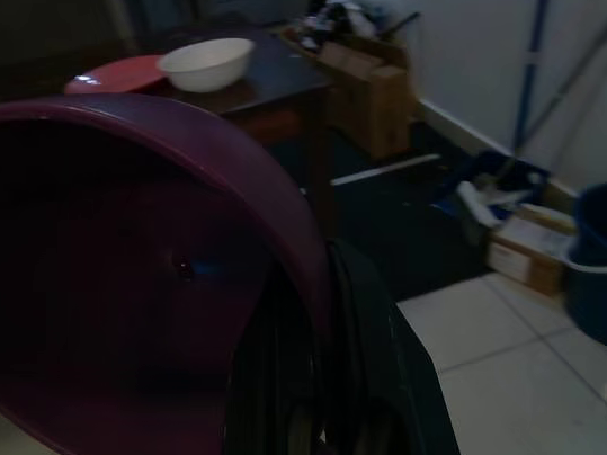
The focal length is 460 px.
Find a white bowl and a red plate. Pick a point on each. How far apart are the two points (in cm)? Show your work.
White bowl: pixel (223, 69), depth ≈ 71.4 cm
Red plate: pixel (133, 74), depth ≈ 90.7 cm
Gap across the image ≈ 20.0 cm
Depth gap = 90.7 - 71.4 = 19.3 cm
Distance = sqrt(gap across the image^2 + depth gap^2) = sqrt(20.0^2 + 19.3^2) = 27.8 cm
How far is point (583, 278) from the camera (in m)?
0.960
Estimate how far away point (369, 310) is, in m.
0.072
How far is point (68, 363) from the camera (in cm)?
11.6
